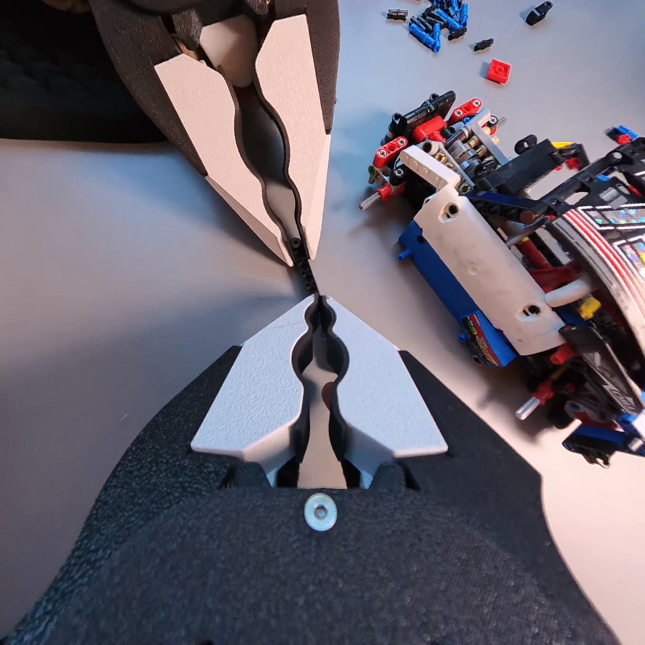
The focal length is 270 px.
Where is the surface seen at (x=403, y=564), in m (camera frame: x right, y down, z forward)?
(0.013, 0.039, 0.043)

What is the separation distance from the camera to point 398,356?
0.09 metres

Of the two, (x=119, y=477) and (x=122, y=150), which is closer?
(x=119, y=477)

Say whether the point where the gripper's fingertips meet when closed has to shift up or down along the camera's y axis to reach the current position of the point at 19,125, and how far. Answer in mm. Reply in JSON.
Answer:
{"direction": "up", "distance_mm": 105}

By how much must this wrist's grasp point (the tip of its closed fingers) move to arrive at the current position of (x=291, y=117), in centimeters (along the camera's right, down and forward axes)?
(-1.4, -7.9, -2.9)

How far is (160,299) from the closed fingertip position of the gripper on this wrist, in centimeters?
9.6

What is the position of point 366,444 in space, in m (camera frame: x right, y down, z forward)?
(0.011, 0.031, 0.068)

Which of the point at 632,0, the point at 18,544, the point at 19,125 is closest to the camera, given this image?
the point at 18,544

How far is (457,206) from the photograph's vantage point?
0.455 ft

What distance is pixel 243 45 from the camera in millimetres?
124

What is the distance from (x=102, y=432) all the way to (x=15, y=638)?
123 millimetres

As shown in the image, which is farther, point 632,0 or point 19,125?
point 632,0

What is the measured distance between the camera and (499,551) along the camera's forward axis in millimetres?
45

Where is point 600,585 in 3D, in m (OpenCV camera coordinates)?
(0.156, 0.148, 0.152)

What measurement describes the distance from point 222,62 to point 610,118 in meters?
0.31

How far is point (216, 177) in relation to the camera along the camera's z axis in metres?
0.13

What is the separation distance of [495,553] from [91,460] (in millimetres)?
179

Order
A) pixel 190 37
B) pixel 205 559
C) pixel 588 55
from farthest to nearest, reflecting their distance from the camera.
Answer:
1. pixel 588 55
2. pixel 190 37
3. pixel 205 559

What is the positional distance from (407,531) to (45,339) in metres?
0.20

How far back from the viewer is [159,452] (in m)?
0.06

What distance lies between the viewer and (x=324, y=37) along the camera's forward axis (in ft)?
0.37

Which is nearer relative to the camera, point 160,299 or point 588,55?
point 160,299

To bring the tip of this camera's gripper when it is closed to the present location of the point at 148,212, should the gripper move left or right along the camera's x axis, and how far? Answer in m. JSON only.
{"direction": "left", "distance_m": 0.109}

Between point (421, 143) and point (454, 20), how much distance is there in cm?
16.9

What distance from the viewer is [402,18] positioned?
0.23m

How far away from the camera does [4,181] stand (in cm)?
16.5

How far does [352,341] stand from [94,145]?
214 millimetres
